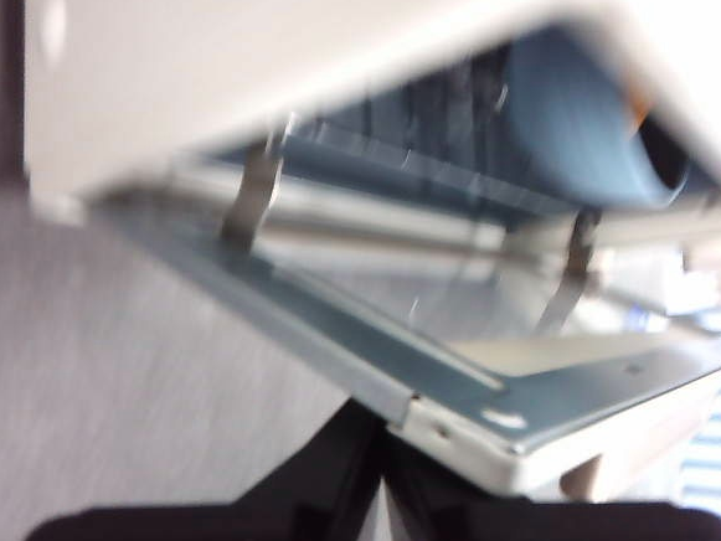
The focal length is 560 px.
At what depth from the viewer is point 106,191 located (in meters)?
0.153

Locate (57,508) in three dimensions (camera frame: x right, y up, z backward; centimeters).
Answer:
(-10.8, -8.5, -20.4)

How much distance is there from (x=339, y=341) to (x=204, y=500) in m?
0.178

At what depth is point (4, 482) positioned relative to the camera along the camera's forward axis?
7.58 inches

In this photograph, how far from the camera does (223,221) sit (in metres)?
0.177

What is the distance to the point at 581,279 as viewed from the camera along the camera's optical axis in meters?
0.379

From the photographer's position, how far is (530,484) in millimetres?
78

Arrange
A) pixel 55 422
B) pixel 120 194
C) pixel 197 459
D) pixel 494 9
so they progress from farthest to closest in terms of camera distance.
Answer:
1. pixel 197 459
2. pixel 55 422
3. pixel 120 194
4. pixel 494 9

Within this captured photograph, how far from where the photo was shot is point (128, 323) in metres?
0.229

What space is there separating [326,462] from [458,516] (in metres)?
0.036

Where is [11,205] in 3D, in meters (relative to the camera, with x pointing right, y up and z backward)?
(-0.122, 0.023, -0.203)

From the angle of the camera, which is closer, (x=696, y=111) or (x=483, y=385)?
(x=483, y=385)

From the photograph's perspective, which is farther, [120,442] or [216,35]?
[120,442]

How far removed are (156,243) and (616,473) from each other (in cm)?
15.6

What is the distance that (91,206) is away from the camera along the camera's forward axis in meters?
0.165

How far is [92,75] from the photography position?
13.8 centimetres

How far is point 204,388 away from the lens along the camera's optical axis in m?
0.251

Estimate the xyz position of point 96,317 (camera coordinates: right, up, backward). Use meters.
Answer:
(-0.101, -0.018, -0.220)

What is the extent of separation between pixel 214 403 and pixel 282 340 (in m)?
0.157

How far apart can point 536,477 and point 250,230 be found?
0.119m

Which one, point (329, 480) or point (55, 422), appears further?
point (55, 422)

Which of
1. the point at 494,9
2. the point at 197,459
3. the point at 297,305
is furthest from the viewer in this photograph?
the point at 197,459

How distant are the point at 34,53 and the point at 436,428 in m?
0.151
